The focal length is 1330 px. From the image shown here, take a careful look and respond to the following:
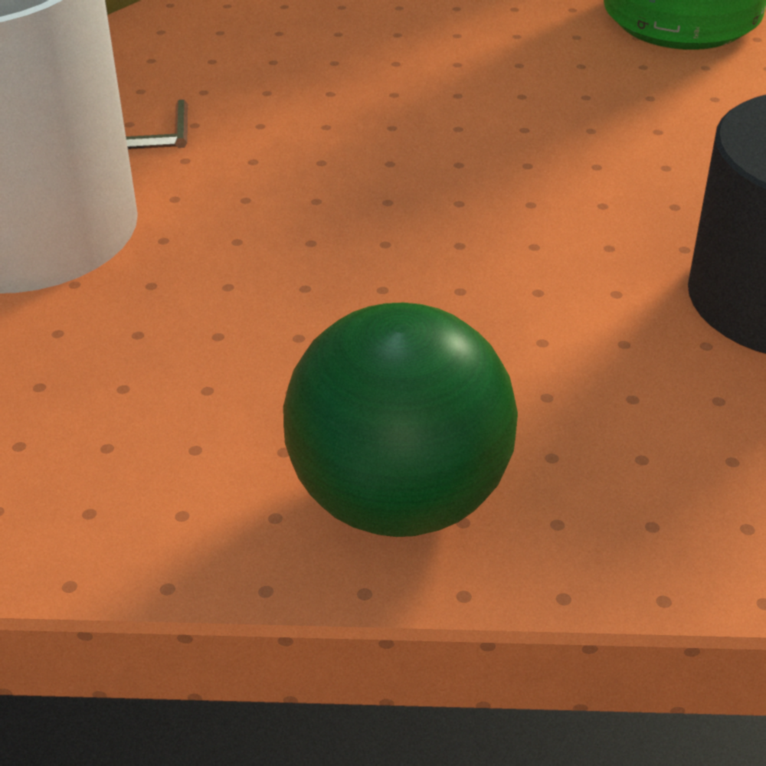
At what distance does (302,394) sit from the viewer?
1.007 ft

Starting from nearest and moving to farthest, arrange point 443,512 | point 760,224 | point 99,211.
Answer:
1. point 443,512
2. point 760,224
3. point 99,211

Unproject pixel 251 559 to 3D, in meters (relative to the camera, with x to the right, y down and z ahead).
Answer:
(-0.032, 0.043, 0.327)

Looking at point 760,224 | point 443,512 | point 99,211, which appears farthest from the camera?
point 99,211

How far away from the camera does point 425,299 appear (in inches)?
15.92

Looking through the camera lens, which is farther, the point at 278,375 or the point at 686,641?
the point at 278,375

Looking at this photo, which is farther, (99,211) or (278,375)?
(99,211)

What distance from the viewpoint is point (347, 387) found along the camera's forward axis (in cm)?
29.9

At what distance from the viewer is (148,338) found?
0.391 meters

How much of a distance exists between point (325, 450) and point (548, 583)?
0.214 ft

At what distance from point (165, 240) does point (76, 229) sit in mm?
33

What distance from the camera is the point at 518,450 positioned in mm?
355

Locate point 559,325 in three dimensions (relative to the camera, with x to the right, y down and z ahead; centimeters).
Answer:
(5.2, -1.7, 39.4)

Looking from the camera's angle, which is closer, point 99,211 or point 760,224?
point 760,224

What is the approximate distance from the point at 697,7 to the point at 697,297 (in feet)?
0.527

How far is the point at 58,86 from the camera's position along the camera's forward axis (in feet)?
1.225

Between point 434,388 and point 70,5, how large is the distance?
158 mm

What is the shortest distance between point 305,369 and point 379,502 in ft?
0.118

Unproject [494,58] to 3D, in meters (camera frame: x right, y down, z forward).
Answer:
(0.043, -0.126, 0.517)

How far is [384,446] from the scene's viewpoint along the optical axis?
296 millimetres

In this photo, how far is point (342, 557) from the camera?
12.90 inches

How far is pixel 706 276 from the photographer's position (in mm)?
387

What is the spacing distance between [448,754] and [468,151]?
2.773 ft
